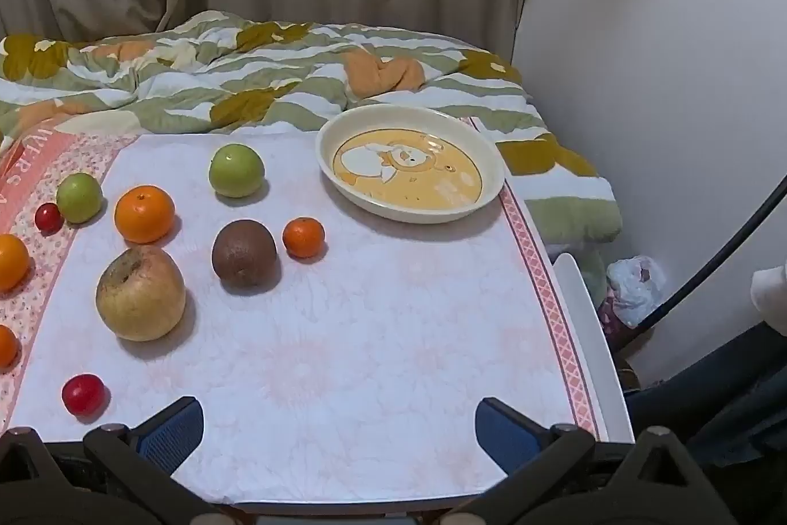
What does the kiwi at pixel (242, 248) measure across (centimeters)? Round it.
Just about 5 centimeters.
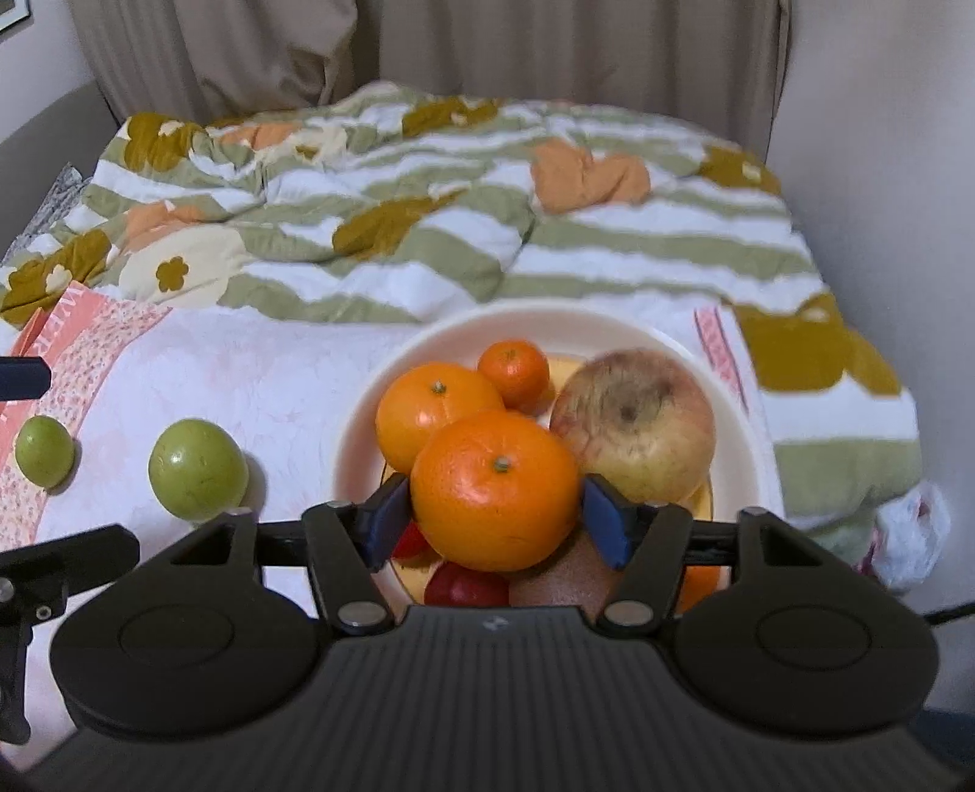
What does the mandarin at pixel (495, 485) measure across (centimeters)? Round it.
Just about 5 centimeters.
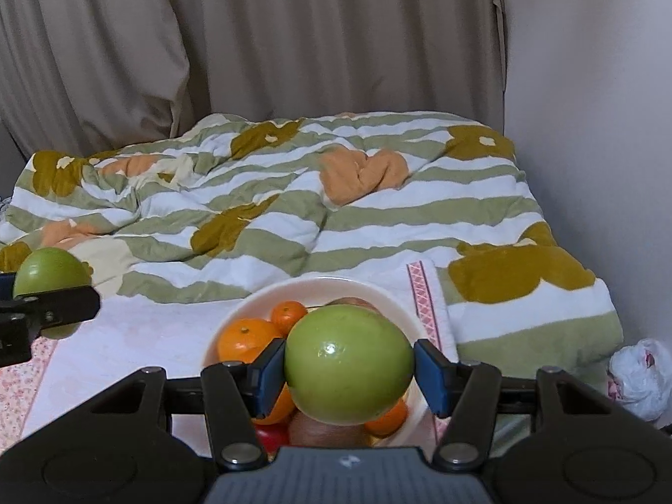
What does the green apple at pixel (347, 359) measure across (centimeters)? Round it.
Just about 5 centimeters.
